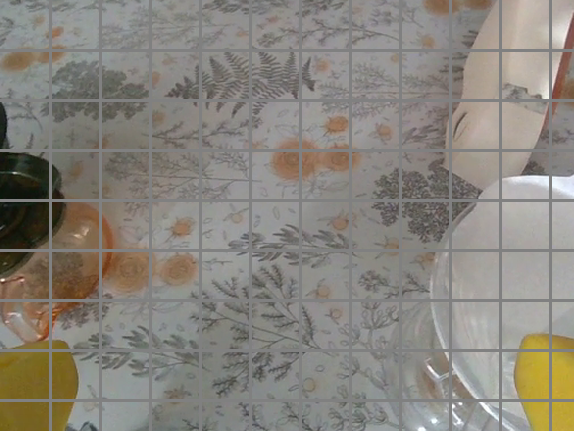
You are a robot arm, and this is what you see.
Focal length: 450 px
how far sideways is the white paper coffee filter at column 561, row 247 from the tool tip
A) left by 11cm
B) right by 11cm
B) right by 11cm
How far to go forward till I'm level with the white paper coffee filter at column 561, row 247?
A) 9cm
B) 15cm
A) 9cm
